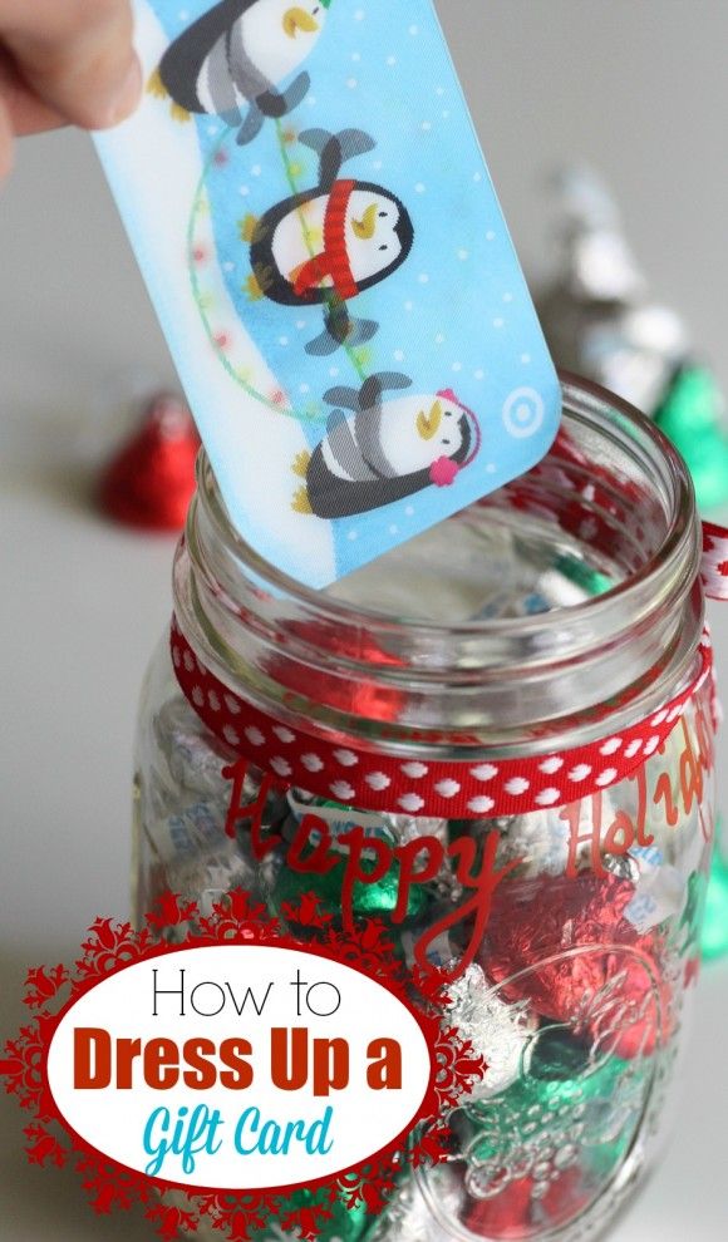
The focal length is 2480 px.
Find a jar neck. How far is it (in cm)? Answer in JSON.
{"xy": [487, 656], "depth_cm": 40.3}
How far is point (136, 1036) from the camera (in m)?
0.442
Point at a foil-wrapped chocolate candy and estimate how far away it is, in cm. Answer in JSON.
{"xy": [492, 1030], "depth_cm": 42.0}
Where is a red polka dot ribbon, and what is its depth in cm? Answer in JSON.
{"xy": [419, 777], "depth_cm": 40.8}
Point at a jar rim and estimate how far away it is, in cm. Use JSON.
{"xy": [495, 626], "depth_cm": 40.0}
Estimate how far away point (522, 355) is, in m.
0.424
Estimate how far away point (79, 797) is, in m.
0.572
